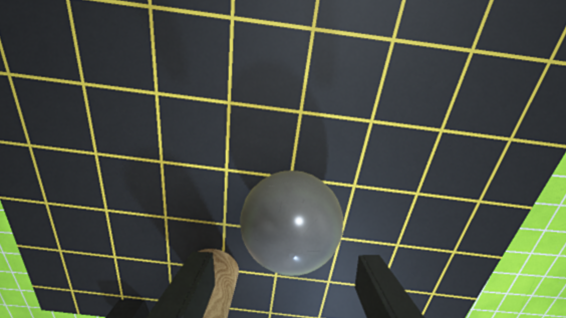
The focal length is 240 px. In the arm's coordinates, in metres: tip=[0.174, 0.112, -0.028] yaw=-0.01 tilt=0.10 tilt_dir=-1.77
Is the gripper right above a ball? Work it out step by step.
Ball: pixel (291, 223)
Going straight down, the gripper lands at: (285, 258)
Error right in the image ≈ 0.003 m
Error up in the image ≈ 0.019 m
Image right, in the arm's axes = (cos(yaw), sin(yaw)) = (cos(-0.01), sin(-0.01)) = (1.000, -0.010)
Image up, in the arm's axes = (-sin(yaw), cos(yaw)) = (0.010, 1.000)
Move = error right × image right + error up × image up = 0.003 × (1.000, -0.010) + 0.019 × (0.010, 1.000) = (0.003, 0.019) m
Goal = tip + move = (0.174, 0.112) + (0.003, 0.019) = (0.177, 0.131) m
Distance to move = √(0.003² + 0.019²) = 0.019 m
Lined up (within 0.02 m)? 0.019 < 0.02, so yes
